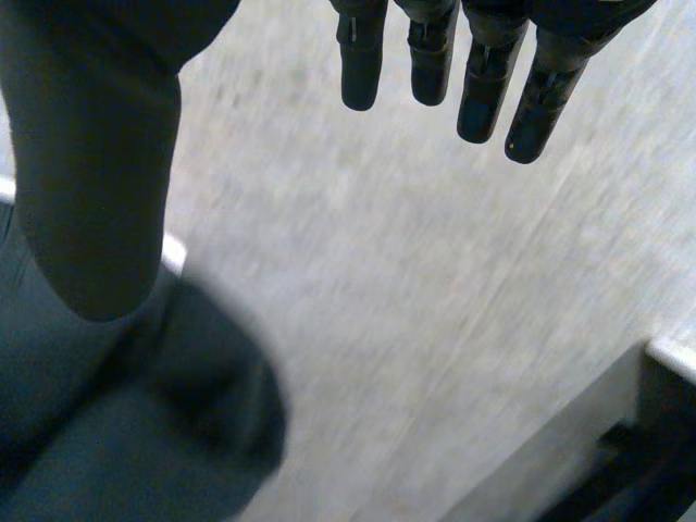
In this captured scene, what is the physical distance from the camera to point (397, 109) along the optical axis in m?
0.614

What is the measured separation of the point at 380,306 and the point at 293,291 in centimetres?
15.6

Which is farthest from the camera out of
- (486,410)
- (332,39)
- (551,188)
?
(486,410)

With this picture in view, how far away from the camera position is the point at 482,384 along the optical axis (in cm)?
88.6

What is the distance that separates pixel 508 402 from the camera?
931 mm

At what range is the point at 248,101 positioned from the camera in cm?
56.2

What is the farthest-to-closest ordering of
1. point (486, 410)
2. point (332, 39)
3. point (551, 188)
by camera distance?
point (486, 410) > point (551, 188) > point (332, 39)

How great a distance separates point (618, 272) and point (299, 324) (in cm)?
64.4

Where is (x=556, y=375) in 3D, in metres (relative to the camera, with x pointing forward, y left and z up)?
(0.933, -0.465, -0.259)

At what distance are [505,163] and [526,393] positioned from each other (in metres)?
0.527

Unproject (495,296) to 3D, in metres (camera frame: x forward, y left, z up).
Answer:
(0.799, -0.282, -0.073)

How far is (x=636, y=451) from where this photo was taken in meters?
1.067

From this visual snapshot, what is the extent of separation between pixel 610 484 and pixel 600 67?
1.019 meters

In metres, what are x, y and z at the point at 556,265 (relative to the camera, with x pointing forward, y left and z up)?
(0.806, -0.400, -0.016)

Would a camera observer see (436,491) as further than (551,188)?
Yes

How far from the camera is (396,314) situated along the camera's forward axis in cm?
75.9

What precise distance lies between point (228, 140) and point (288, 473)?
64.7 cm

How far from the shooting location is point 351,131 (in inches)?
24.04

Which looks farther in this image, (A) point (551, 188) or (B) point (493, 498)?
(B) point (493, 498)

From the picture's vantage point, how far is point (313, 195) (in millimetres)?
635

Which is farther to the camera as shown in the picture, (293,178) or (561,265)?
(561,265)

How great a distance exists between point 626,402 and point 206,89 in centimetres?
115.4

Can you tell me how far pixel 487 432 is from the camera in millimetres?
952
